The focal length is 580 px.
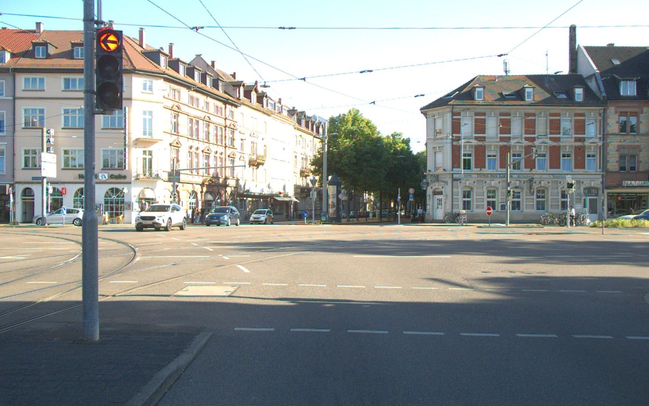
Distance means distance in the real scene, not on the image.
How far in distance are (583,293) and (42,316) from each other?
8.68m

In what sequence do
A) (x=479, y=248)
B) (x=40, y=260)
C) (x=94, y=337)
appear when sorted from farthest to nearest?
(x=479, y=248) > (x=40, y=260) > (x=94, y=337)

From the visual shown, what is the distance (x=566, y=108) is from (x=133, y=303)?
2258 inches

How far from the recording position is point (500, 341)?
6.67m

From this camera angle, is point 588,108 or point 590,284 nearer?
point 590,284

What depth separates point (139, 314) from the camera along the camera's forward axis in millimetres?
7555

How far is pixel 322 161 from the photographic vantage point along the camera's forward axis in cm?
6970

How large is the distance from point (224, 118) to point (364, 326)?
2680 inches

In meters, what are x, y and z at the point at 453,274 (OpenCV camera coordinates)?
(2.85, 1.49, 12.76)

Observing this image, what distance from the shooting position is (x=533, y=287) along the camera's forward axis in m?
11.0

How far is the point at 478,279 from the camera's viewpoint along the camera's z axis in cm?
1199

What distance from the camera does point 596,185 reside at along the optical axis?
2280 inches

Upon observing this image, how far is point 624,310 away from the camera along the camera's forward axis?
28.7 ft

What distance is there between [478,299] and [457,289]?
1.06 m

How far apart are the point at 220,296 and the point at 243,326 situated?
1.93 m

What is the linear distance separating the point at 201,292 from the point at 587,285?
7377mm

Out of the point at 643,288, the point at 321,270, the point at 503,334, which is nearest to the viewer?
the point at 503,334

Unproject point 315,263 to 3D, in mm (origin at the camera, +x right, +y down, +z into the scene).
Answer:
(-226, 1428, 14427)

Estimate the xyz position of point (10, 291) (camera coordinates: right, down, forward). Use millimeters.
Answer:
(-5142, 1387, 9561)

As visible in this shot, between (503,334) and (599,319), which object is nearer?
(503,334)

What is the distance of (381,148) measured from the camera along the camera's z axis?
6986 cm

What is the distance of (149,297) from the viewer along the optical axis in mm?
8953

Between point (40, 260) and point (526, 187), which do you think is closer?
point (40, 260)
